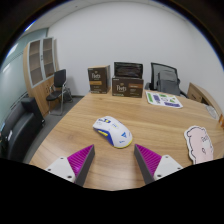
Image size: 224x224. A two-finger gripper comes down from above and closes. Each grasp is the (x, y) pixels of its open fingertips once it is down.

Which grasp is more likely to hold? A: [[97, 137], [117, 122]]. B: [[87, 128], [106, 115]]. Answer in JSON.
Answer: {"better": "A", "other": "slips"}

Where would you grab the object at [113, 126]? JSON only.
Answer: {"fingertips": [[107, 146], [130, 129]]}

